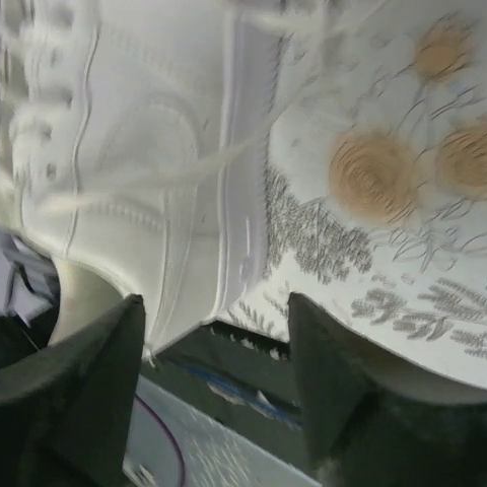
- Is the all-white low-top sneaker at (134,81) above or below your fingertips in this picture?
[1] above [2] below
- [1] above
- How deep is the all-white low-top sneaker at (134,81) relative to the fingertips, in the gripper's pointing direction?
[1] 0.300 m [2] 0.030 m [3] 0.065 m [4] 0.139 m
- [3] 0.065 m
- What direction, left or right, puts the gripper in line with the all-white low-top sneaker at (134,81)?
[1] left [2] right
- [1] left
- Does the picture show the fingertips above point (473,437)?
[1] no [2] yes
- [2] yes
